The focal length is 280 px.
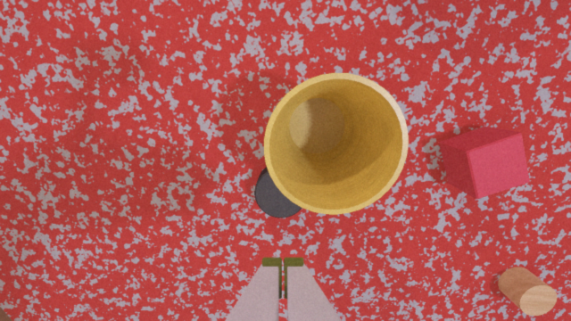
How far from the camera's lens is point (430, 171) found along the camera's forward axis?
26.3cm

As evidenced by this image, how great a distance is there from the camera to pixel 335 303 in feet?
0.98

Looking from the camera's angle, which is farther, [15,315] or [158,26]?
[15,315]

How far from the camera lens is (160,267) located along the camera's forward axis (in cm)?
29.0

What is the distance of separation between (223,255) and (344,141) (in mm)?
170

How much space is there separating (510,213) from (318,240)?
191mm

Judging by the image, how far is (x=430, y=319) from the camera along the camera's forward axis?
11.98 inches

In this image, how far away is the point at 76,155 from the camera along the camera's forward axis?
262 millimetres

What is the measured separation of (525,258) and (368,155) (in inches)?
9.26

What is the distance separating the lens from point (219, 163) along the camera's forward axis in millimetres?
263

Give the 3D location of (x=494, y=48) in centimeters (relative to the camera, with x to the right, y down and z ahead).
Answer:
(17.9, -9.6, 23.7)

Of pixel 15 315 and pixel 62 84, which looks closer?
pixel 62 84

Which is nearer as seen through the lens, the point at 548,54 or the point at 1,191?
the point at 548,54

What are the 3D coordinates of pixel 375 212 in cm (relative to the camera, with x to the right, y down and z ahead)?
(8.9, 5.2, 27.4)

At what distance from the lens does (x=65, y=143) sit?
0.26 m

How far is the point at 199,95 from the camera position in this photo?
0.812ft

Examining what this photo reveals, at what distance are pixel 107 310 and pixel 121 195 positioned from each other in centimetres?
13.9
